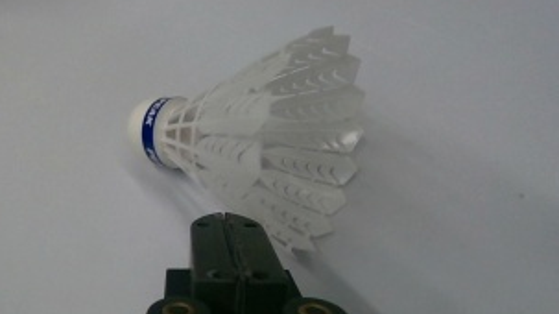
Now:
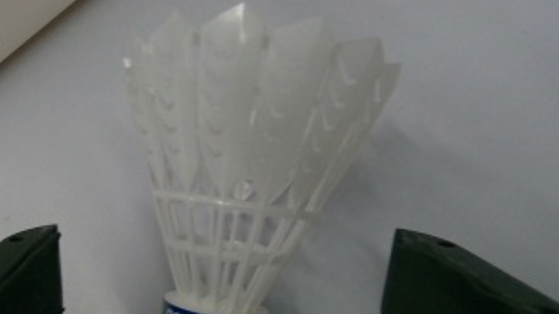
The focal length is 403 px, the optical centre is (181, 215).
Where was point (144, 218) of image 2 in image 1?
[80, 22]
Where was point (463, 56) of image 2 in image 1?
out of view
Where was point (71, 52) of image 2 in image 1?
out of view
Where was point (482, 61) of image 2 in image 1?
out of view
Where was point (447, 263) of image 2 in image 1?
on the gripper
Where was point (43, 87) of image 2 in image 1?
out of view
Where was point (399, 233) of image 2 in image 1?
on the gripper
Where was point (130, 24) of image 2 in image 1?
out of view
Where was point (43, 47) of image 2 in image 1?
out of view
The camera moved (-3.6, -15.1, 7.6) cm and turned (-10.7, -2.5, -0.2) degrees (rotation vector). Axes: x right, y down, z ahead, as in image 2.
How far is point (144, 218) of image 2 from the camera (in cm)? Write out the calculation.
In image 1: (80, 22)
Lens distortion: small
Corrected for the turn = (80, 22) rotated by (10.7, 2.5, 0.2) degrees = (89, -78)
Shift in y = -78 - 218 = -296 px
Pixels from centre = -78 - 215 = -293 px
Depth = (focal length * move down - pixels from centre * move ahead) / shift = (403 * (-15.1) - (-293) * 7.6) / (-296) = (-6085.3 - (-2226.8)) / (-296) = -3858.5 / (-296) = 13.0 cm
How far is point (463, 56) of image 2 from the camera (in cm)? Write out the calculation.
In image 1: out of view, so can't triangulate
Depth ≈ 11.4 cm
